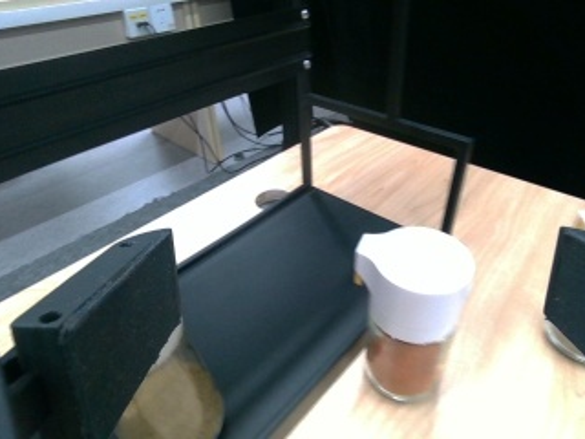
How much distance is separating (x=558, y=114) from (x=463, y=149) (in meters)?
0.422

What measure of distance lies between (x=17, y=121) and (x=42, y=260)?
1552mm

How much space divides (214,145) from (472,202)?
5.279 feet

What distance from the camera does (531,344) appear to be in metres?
0.335

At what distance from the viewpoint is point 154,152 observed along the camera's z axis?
2300 mm

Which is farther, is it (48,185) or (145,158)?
(145,158)

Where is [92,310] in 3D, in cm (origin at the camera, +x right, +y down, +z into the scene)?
(-3.1, 1.4, 6.4)

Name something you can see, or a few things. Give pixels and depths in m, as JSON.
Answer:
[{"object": "reddish-brown spice", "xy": [412, 306], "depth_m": 0.229}]

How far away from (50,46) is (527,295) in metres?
2.886

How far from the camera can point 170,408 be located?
0.241 metres

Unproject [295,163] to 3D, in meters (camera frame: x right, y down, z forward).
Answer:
(0.005, -0.086, 0.619)

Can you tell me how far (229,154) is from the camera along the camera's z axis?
2034mm

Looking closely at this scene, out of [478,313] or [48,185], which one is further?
[48,185]

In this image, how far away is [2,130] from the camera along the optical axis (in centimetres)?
28.5

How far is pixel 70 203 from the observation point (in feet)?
6.300

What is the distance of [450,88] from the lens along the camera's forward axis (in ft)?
2.565

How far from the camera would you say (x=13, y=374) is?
61 millimetres

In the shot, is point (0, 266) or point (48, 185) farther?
point (48, 185)
